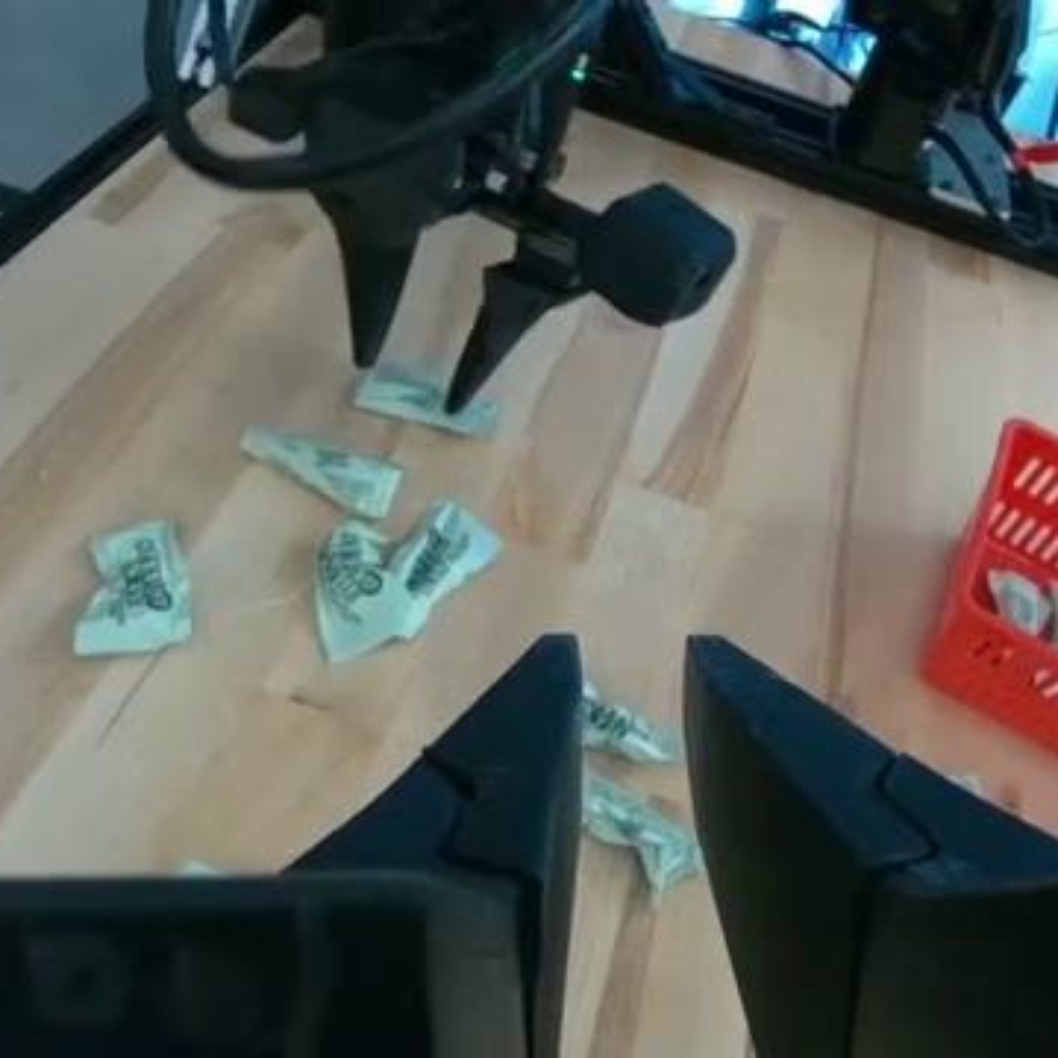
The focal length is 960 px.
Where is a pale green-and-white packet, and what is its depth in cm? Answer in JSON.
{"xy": [401, 395], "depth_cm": 40.0}
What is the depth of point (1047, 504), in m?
0.395
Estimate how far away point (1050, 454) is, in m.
0.384
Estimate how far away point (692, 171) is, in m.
0.564
